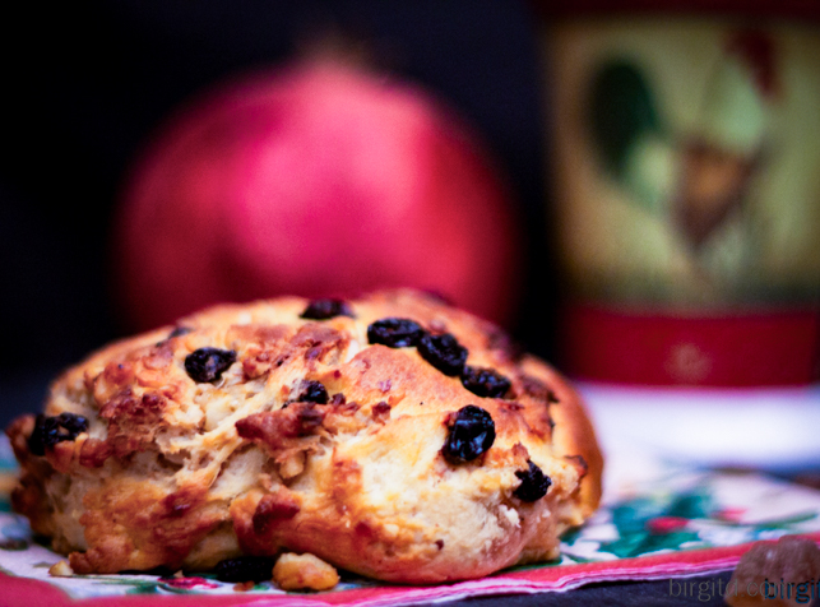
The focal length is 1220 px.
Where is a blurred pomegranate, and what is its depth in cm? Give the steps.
Location: (313, 198)
Edges: (121, 205), (504, 194)
Size in the image = √((504 − 121)² + (205 − 194)²) = 383 px
Physical size ≈ 10.1 cm
Depth = focal length × physical size / size in the image = 1220 × 10.1 / 383 = 32.2 cm
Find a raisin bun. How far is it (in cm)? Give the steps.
Location: (309, 444)
Edges: (13, 444), (594, 439)
Size in the image = √((594 − 13)² + (444 − 439)²) = 581 px
Physical size ≈ 8.9 cm
Depth = focal length × physical size / size in the image = 1220 × 8.9 / 581 = 18.7 cm
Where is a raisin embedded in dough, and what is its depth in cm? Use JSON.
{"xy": [55, 431], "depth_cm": 19.2}
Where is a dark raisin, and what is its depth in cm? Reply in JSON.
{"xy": [245, 569], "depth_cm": 18.1}
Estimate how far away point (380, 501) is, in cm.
17.9
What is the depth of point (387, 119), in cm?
32.5
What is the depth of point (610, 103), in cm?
31.4
